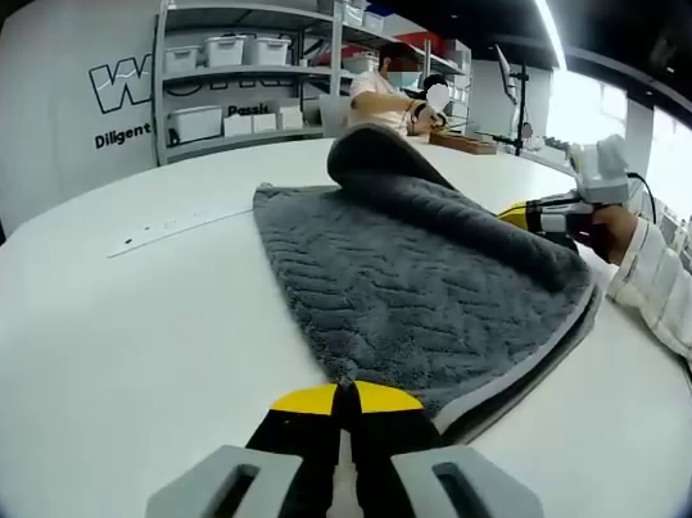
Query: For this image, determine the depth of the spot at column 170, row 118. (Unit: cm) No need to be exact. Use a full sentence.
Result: In this image, the depth of the spot at column 170, row 118 is roughly 161 cm.
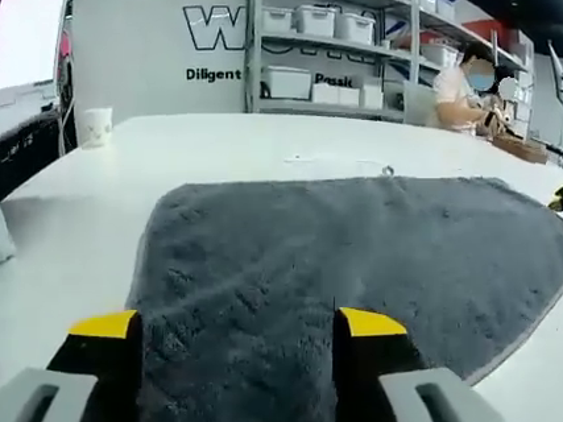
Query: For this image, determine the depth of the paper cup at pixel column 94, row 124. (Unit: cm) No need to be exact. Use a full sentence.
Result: In this image, the depth of the paper cup at pixel column 94, row 124 is roughly 43 cm.
